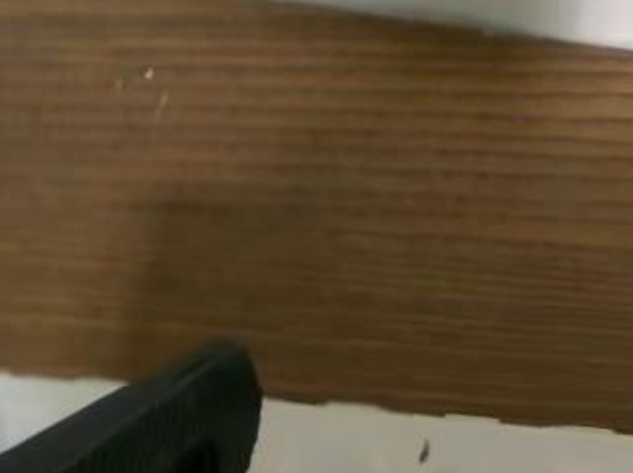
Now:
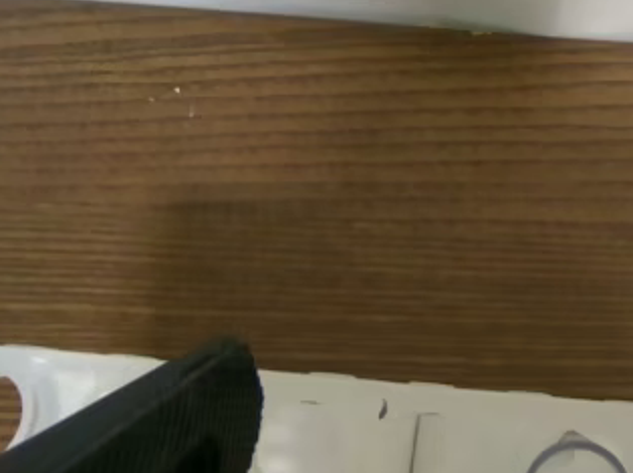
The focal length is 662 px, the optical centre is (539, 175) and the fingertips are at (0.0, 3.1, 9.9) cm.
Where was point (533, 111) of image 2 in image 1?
[546, 121]
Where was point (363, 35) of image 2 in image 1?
[363, 27]
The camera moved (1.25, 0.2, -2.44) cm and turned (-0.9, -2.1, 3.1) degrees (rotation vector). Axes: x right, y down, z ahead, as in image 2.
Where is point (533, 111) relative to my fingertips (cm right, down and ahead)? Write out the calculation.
In image 1: (546, 121)
Lens distortion: small
With the camera's turn undone = (546, 121) rotated by (0.9, 2.1, -3.1) degrees = (567, 110)
Shift in x = 567 − 533 = 34 px
Pixels from centre = 567 − 539 = 28 px
Depth = (focal length × move right − pixels from centre × move ahead) / shift = (662 × 1.25 − 28 × (-2.44)) / 34 = (827.5 − (-68.32)) / 34 = 895.82 / 34 = 26.3 cm
Right of the camera = (x − centre x) × depth / focal length = (533 − 539) × 26.3 / 662 = -0.2 cm
Down from the camera = (y − centre y) × depth / focal length = (111 − 175) × 26.3 / 662 = -2.5 cm
Offset = (right, down, depth) − fingertips = (-0.2, -2.5, 26.3) − (0.0, 3.1, 9.9) = (-0.2, -5.6, 16.4) cm
Would the fingertips close on that exact spot? no
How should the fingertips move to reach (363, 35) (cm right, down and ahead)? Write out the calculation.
In image 1: (363, 27)
Lens distortion: small
With the camera's turn undone = (363, 27) rotated by (0.9, 2.1, -3.1) degrees = (380, 27)
Shift in x = 380 − 363 = 17 px
Pixels from centre = 380 − 539 = -159 px
Depth = (focal length × move right − pixels from centre × move ahead) / shift = (662 × 1.25 − (-159) × (-2.44)) / 17 = (827.5 − 387.96) / 17 = 439.54 / 17 = 25.9 cm
Right of the camera = (x − centre x) × depth / focal length = (363 − 539) × 25.9 / 662 = -6.9 cm
Down from the camera = (y − centre y) × depth / focal length = (35 − 175) × 25.9 / 662 = -5.5 cm
Offset = (right, down, depth) − fingertips = (-6.9, -5.5, 25.9) − (0.0, 3.1, 9.9) = (-6.9, -8.6, 16.0) cm
Would the fingertips close on that exact spot? no
